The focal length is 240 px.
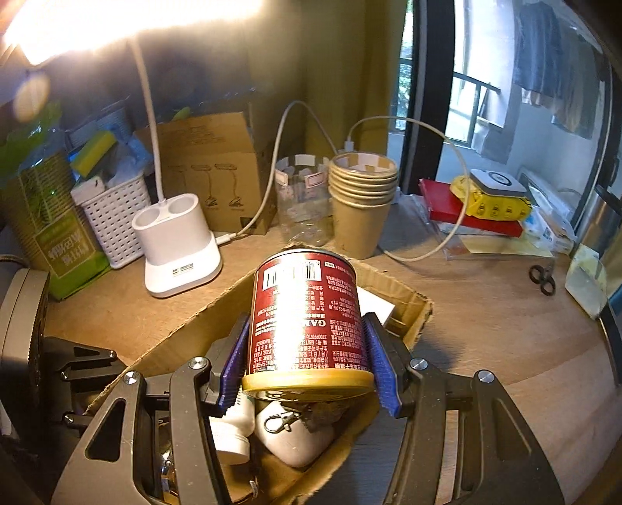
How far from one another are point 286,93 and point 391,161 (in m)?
0.192

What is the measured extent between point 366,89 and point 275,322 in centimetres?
35.3

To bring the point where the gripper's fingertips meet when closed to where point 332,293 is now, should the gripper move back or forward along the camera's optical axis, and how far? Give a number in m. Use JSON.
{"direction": "back", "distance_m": 0.034}

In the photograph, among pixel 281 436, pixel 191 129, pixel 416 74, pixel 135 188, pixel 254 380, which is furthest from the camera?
pixel 416 74

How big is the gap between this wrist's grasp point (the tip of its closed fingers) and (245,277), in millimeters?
70

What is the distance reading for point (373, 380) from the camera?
8.0cm

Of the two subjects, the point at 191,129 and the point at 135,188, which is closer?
the point at 191,129

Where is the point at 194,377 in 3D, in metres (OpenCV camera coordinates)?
(-0.038, 0.042, 0.067)

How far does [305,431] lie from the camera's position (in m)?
0.127

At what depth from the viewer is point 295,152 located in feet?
1.195

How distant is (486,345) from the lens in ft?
0.599

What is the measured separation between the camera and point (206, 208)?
30.5cm

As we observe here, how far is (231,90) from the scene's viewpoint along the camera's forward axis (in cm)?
27.2

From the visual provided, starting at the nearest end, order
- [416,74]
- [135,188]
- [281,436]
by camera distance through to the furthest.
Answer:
[281,436], [135,188], [416,74]

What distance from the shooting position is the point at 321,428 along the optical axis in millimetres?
129

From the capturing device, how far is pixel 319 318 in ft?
0.283

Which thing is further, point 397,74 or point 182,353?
point 397,74

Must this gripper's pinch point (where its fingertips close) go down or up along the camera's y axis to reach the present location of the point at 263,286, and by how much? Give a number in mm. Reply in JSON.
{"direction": "up", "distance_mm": 22}

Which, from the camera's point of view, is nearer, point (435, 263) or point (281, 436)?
point (281, 436)

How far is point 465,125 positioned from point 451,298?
2182 mm

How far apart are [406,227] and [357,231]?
0.122 meters

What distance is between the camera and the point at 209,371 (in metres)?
0.074

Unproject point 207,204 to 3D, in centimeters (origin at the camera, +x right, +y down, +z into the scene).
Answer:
(-13.5, -6.7, 30.1)

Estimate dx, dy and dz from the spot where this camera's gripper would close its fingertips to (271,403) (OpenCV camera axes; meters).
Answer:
(-0.026, 0.069, 0.015)

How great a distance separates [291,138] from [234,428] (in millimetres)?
362

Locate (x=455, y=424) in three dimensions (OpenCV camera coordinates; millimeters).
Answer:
(124, 143, 133)

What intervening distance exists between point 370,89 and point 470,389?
0.371 meters
